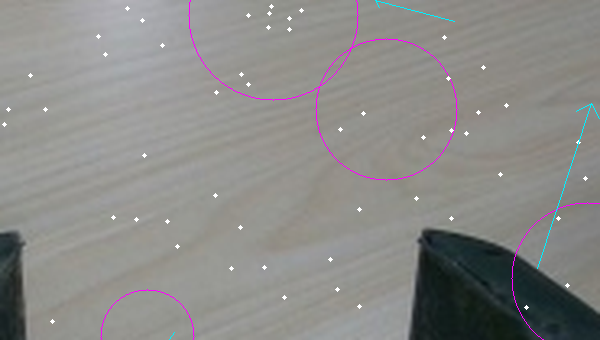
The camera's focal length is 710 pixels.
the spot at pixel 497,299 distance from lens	0.085 m
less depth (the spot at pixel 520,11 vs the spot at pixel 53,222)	the spot at pixel 53,222
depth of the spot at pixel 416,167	0.260 m
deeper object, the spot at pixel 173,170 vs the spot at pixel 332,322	the spot at pixel 173,170
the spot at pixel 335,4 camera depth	0.376 m
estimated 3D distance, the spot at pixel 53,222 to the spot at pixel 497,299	0.152 m
